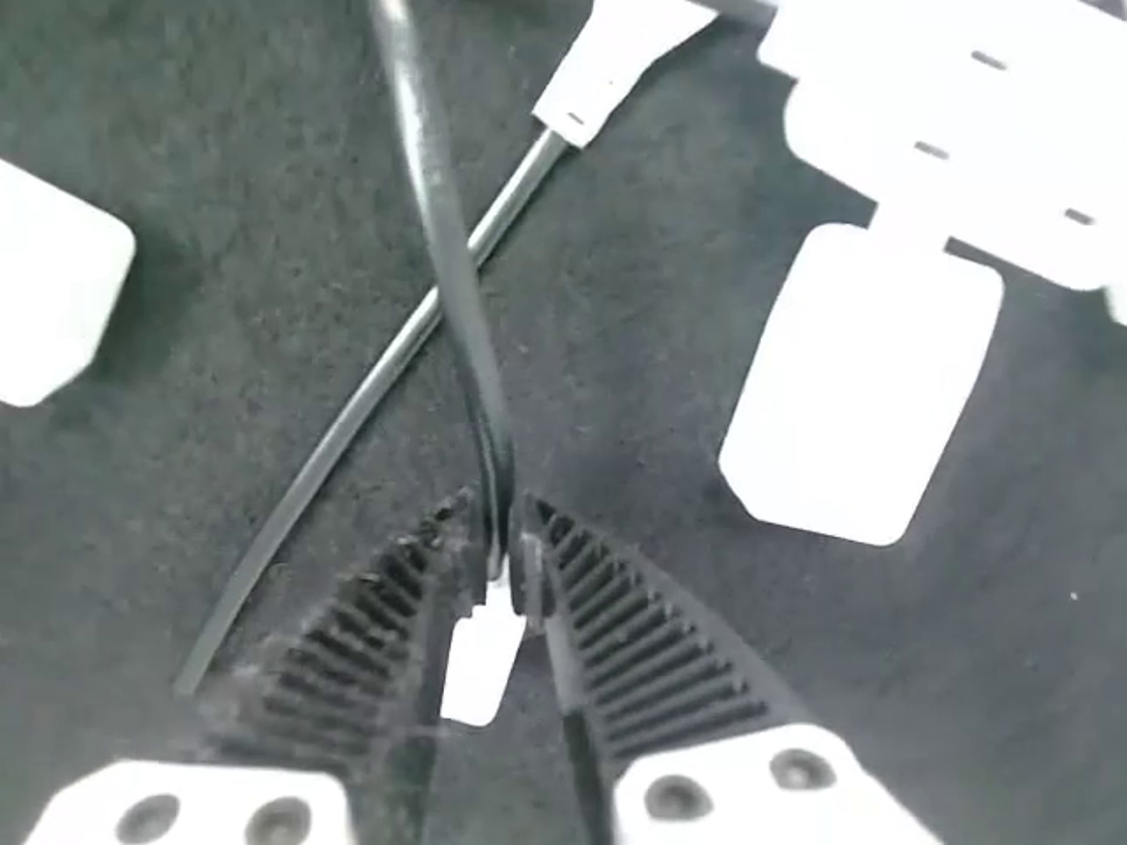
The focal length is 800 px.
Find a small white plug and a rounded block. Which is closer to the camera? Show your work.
Small white plug: pixel (479, 666), depth ≈ 16.9 cm
Rounded block: pixel (863, 405), depth ≈ 14.5 cm
Compare the depths: 14.5 < 16.9
Answer: rounded block
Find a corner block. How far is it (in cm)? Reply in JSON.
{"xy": [53, 284], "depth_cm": 13.1}
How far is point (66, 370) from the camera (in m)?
0.139
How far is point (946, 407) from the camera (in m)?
0.148
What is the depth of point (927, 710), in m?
0.176
